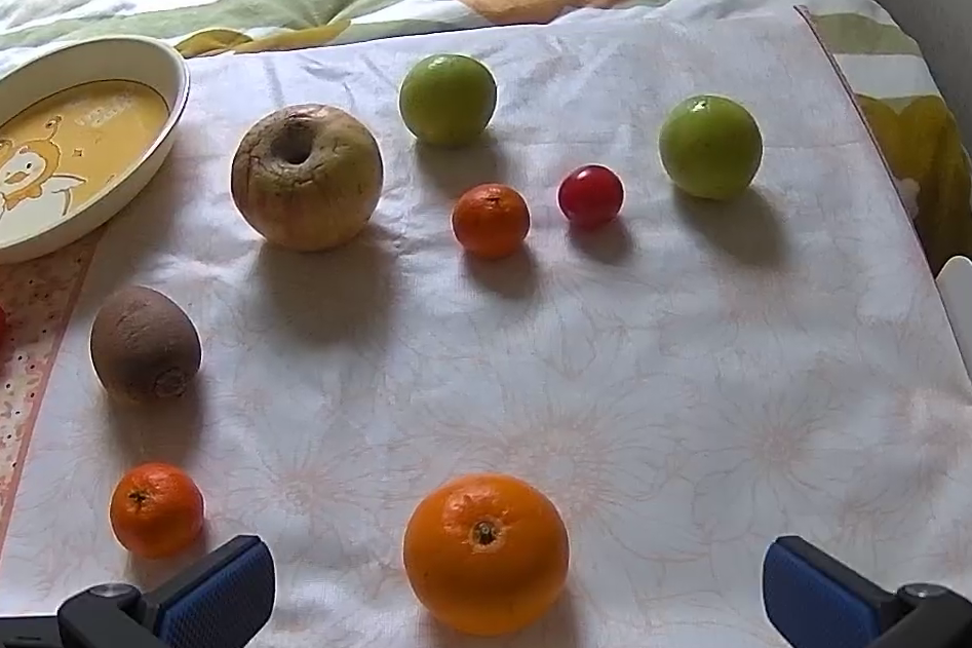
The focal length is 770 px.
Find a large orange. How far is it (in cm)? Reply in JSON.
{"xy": [489, 554], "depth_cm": 24.7}
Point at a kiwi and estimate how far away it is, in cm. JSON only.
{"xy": [146, 345], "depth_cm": 30.1}
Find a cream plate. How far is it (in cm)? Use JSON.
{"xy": [61, 141], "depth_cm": 41.9}
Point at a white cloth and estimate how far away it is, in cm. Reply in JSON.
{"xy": [705, 382], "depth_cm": 33.3}
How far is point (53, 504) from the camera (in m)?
0.29
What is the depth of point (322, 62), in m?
0.46
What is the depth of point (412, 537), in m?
0.26
